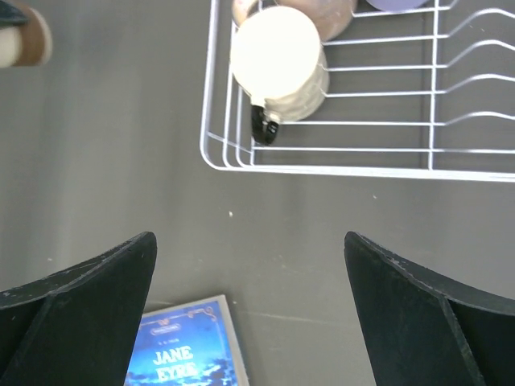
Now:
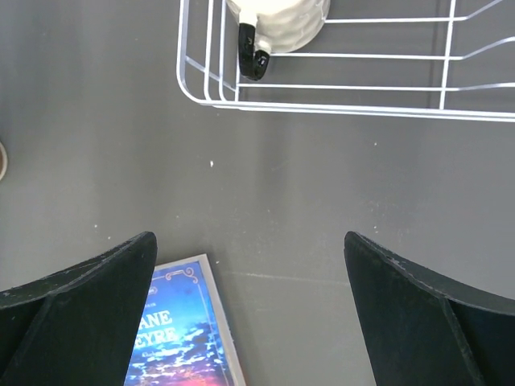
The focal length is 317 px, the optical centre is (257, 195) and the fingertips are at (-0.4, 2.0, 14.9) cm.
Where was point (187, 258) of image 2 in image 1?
[207, 298]
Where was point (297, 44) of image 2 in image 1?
[302, 115]
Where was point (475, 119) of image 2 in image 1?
[460, 179]
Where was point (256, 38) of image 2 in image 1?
[266, 113]
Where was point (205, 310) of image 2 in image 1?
[222, 347]
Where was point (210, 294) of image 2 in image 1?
[227, 332]
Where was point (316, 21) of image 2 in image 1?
[317, 97]
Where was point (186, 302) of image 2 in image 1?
[205, 339]
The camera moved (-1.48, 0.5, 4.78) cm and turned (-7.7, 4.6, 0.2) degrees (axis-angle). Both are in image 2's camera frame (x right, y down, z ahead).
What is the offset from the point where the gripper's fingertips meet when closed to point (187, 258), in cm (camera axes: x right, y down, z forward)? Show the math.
In image 1: (207, 298)
Lens distortion: small
With the camera's turn undone = (207, 298) rotated by (7.7, -4.6, -0.2) degrees = (183, 254)
Parallax in x = 183 - 187 = -4 px, too small to triangulate
Estimated depth ≈ 34.1 cm
Right of the camera = (x - centre x) * depth / focal length = (187 - 257) * 34.1 / 317 = -7.5 cm
Down from the camera = (y - centre y) * depth / focal length = (258 - 195) * 34.1 / 317 = 6.8 cm
Offset = (right, down, depth) - fingertips = (-7.5, 6.8, 34.1) - (-0.4, 2.0, 14.9) = (-7.1, 4.8, 19.2) cm
Is that point where the fingertips would close? no
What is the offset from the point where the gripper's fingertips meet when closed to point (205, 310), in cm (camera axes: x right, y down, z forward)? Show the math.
In image 1: (222, 347)
Lens distortion: small
With the camera's turn undone = (222, 347) rotated by (7.7, -4.6, -0.2) degrees = (199, 299)
Parallax in y = 299 - 310 = -11 px
Pixels from centre = 299 - 195 = 104 px
Depth = (focal length * move down - pixels from centre * move ahead) / parallax = (317 * 0.5 - 104 * 4.78) / (-11) = (158.5 - 497.12) / (-11) = -338.62 / (-11) = 30.8 cm
Right of the camera = (x - centre x) * depth / focal length = (205 - 257) * 30.8 / 317 = -5.1 cm
Down from the camera = (y - centre y) * depth / focal length = (310 - 195) * 30.8 / 317 = 11.2 cm
Offset = (right, down, depth) - fingertips = (-5.1, 11.2, 30.8) - (-0.4, 2.0, 14.9) = (-4.7, 9.2, 15.9) cm
Is that point where the fingertips would close? no
